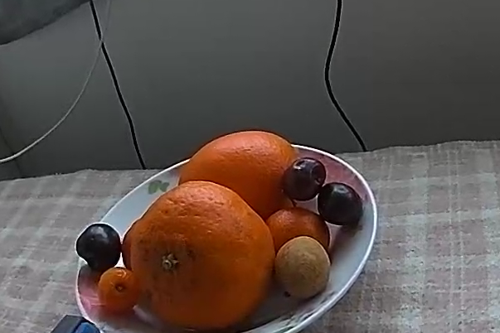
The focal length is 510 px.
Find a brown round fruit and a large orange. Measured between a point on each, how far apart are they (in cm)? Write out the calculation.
Brown round fruit: at (299, 263), depth: about 23.8 cm
Large orange: at (203, 252), depth: about 22.5 cm
Difference in the image plane: about 4.4 cm
Depth difference = 23.8 - 22.5 = 1.3 cm
Total distance = sqrt(difference in the image plane^2 + depth difference^2) = sqrt(4.4^2 + 1.3^2) = 4.6 cm
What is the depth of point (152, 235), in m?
0.232
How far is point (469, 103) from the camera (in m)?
0.475
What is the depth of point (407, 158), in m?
0.368
